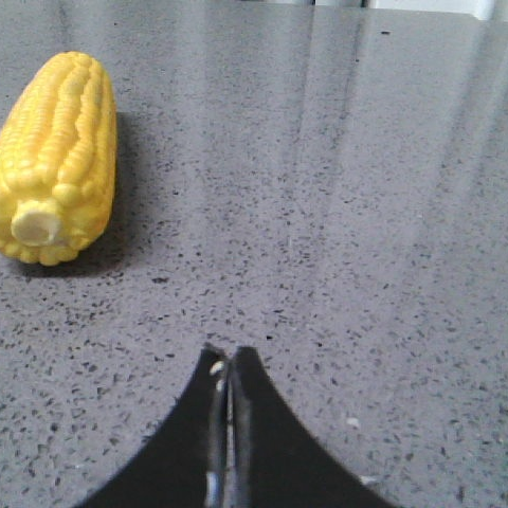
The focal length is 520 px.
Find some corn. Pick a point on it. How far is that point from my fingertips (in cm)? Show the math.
Where the fingertips would meet: pixel (231, 383), depth ≈ 11.7 cm
Corn: pixel (50, 153), depth ≈ 18.7 cm
Forward = object depth − fingertip depth = 18.7 − 11.7 = 7.0 cm
Right of the fingertips ≈ -6.5 cm
Down from the fingertips ≈ -6.4 cm
Straight-line distance = √(forward² + right² + down²) = √(7.0² + (-6.5)² + (-6.4)²) = 11.5 cm
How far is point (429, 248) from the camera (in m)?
0.23
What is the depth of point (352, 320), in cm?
19.3
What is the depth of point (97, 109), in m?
0.23
